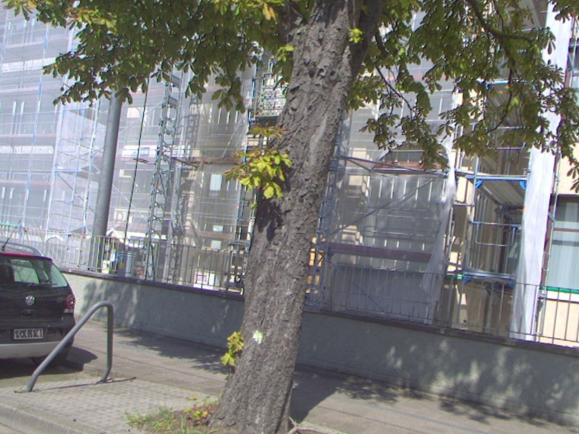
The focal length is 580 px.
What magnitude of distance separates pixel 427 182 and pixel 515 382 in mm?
6308

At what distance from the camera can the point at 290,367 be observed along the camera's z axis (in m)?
4.73

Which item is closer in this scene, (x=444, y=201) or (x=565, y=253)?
(x=444, y=201)

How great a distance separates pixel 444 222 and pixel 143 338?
6791 millimetres

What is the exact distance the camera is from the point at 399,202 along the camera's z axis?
13.4 metres

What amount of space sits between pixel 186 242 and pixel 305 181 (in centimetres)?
1398

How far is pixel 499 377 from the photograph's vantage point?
24.9 feet

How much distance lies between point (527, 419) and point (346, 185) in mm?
9224

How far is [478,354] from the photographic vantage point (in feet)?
25.6

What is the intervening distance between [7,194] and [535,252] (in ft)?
74.4

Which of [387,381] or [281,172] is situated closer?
[281,172]

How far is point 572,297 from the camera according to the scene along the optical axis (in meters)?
15.3

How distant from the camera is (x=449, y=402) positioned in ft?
25.2

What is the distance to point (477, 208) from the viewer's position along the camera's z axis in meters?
15.5

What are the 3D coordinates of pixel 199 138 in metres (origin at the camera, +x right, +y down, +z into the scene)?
(-2.81, -2.33, 18.68)

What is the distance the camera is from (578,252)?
15930mm

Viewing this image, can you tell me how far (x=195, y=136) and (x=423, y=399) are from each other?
1301cm

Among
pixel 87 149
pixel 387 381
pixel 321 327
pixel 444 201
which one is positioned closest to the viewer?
pixel 387 381

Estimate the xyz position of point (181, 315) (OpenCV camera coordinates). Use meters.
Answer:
(-1.99, 1.74, 10.64)

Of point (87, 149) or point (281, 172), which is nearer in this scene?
point (281, 172)

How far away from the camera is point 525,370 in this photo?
7429 mm

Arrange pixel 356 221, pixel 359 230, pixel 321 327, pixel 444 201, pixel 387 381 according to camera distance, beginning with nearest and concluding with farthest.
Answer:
pixel 387 381
pixel 321 327
pixel 444 201
pixel 356 221
pixel 359 230

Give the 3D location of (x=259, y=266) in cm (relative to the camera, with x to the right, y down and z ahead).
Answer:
(-25, 40, 490)
